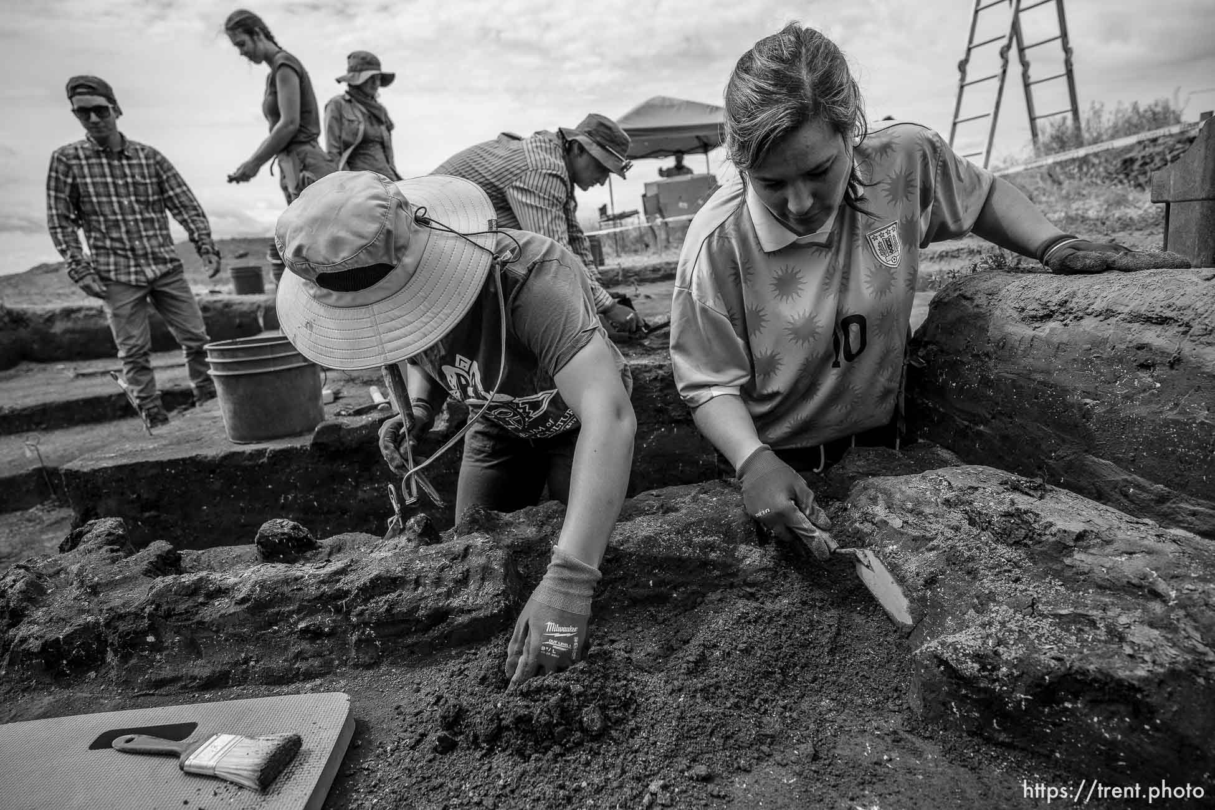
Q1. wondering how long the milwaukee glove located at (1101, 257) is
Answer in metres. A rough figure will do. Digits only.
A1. 0.2

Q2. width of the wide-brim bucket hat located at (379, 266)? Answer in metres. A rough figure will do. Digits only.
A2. 0.3

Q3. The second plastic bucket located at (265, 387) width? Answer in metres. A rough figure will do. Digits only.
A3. 0.3

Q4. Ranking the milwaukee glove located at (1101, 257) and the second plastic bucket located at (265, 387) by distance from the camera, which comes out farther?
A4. second plastic bucket

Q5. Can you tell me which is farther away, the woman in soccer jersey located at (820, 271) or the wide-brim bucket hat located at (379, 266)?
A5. woman in soccer jersey

